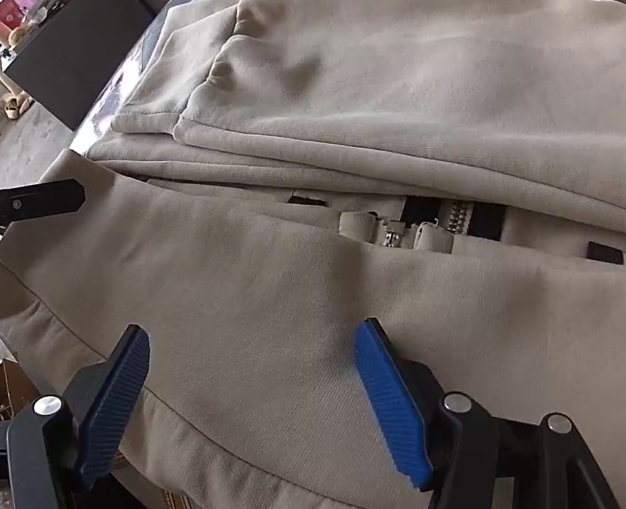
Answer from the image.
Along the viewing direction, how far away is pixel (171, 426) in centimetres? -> 12.6 cm
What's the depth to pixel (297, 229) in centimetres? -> 14.8 cm
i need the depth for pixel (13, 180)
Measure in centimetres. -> 131.1 cm
